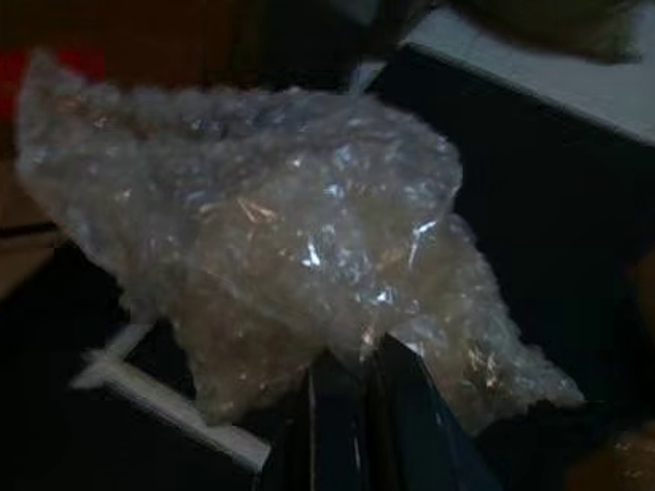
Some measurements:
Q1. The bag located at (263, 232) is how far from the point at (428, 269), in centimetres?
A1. 3.2 cm

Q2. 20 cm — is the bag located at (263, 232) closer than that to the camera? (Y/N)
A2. Y

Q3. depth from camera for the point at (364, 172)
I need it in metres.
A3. 0.133 m

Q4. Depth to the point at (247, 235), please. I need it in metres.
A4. 0.119 m

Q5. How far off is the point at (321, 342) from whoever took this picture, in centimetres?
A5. 11.1 cm

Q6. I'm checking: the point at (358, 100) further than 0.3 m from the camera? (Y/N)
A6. N

